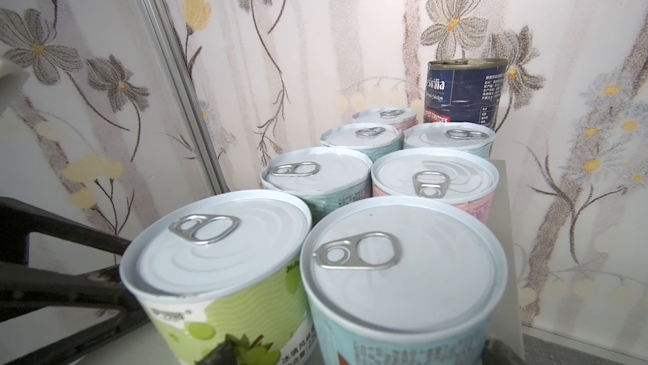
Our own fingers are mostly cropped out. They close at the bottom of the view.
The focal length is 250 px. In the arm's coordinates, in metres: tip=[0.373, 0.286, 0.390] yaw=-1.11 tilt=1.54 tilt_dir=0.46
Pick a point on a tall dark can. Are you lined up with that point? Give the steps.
Tall dark can: at (464, 82)
Where the gripper would land, going straight down: (356, 357)
Error right in the picture: about 0.103 m
Error up in the picture: about 0.189 m
Picture right, in the arm's axes = (cos(yaw), sin(yaw)) = (cos(-1.11), sin(-1.11)) = (0.445, -0.896)
Picture up, in the arm's axes = (-sin(yaw), cos(yaw)) = (0.896, 0.445)
Move = error right * picture right + error up * picture up = 0.103 * (0.445, -0.896) + 0.189 * (0.896, 0.445) = (0.215, -0.008) m
Goal = tip + move = (0.373, 0.286) + (0.215, -0.008) = (0.588, 0.278) m
Length of the move = sqrt(0.215^2 + (-0.008)^2) = 0.215 m
Lined up (within 0.02 m)? 0.215 >= 0.02, so no
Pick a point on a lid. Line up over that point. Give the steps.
Lid: at (452, 176)
Where the gripper would land, going straight down: (356, 357)
Error right in the picture: about 0.059 m
Error up in the picture: about 0.081 m
Picture right, in the arm's axes = (cos(yaw), sin(yaw)) = (cos(-1.11), sin(-1.11)) = (0.445, -0.896)
Picture up, in the arm's axes = (-sin(yaw), cos(yaw)) = (0.896, 0.445)
Move = error right * picture right + error up * picture up = 0.059 * (0.445, -0.896) + 0.081 * (0.896, 0.445) = (0.099, -0.017) m
Goal = tip + move = (0.373, 0.286) + (0.099, -0.017) = (0.472, 0.269) m
Length of the move = sqrt(0.099^2 + (-0.017)^2) = 0.100 m
Lined up before the move (within 0.02 m)? 0.100 >= 0.02, so no
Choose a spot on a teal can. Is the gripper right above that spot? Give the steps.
Teal can: at (324, 175)
Where the gripper would land, going straight down: (356, 357)
Error right in the picture: about -0.019 m
Error up in the picture: about 0.095 m
Picture right, in the arm's axes = (cos(yaw), sin(yaw)) = (cos(-1.11), sin(-1.11)) = (0.445, -0.896)
Picture up, in the arm's axes = (-sin(yaw), cos(yaw)) = (0.896, 0.445)
Move = error right * picture right + error up * picture up = -0.019 * (0.445, -0.896) + 0.095 * (0.896, 0.445) = (0.077, 0.059) m
Goal = tip + move = (0.373, 0.286) + (0.077, 0.059) = (0.450, 0.345) m
Length of the move = sqrt(0.077^2 + 0.059^2) = 0.097 m
Lined up (within 0.02 m)? 0.097 >= 0.02, so no
